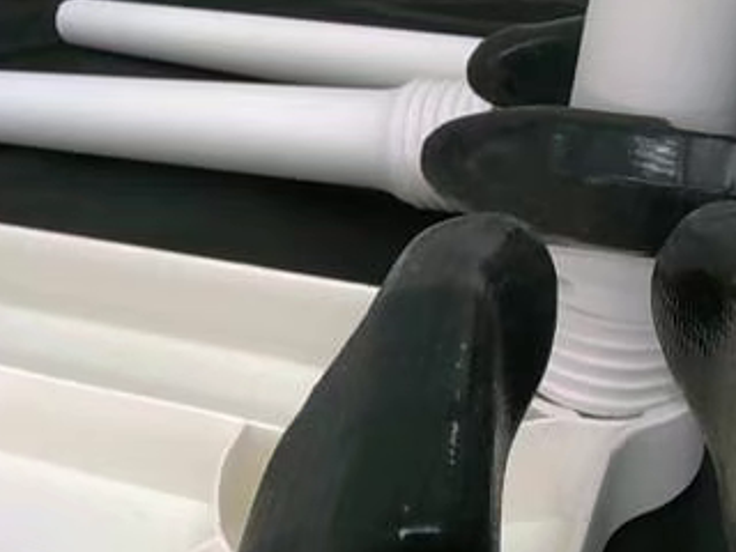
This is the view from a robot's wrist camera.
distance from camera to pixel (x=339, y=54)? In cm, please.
40.2 cm
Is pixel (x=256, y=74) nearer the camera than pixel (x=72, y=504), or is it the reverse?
pixel (x=72, y=504)
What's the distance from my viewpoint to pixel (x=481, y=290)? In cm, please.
8.0 cm
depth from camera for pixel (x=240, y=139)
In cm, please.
32.7 cm
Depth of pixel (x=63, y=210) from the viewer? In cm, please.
37.3 cm
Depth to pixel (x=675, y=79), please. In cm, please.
16.8 cm
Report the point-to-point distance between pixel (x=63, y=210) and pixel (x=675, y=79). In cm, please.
26.7 cm
